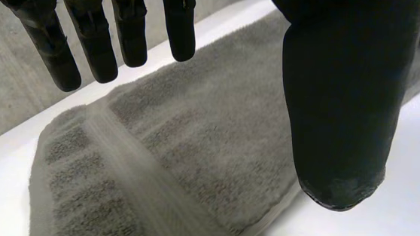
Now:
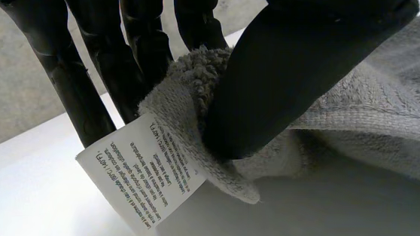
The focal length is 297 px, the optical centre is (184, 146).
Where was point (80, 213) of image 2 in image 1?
out of view
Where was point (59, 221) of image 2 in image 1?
out of view
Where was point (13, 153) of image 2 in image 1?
out of view
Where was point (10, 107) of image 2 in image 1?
out of view
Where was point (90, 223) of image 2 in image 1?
out of view
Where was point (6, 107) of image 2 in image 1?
out of view
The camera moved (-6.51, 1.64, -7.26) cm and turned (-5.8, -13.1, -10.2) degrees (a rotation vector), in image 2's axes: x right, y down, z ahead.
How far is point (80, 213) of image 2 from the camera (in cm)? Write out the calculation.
Same point in image 1: out of view, so can't triangulate
Estimated depth ≈ 28.8 cm
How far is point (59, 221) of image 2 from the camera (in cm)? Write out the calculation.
Same point in image 1: out of view, so can't triangulate
Estimated depth ≈ 28.7 cm
